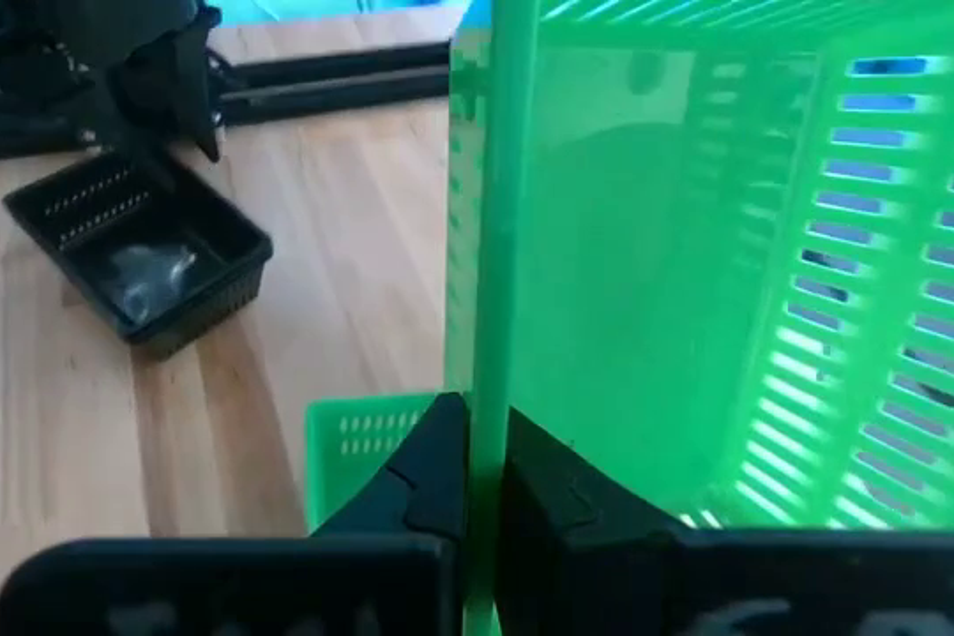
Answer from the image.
Tell me how wide the black basket located at (161, 253) is.
Approximately 16.4cm
